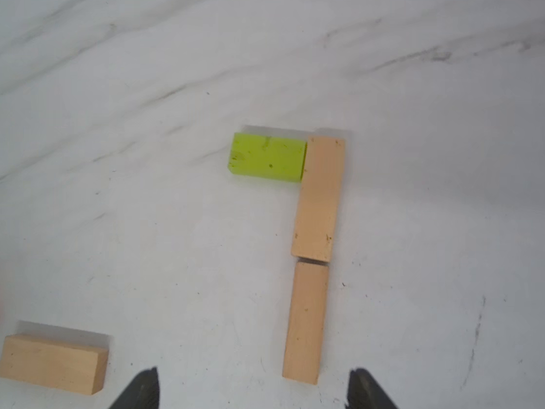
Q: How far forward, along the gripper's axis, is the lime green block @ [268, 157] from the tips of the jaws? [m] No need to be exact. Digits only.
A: 0.18
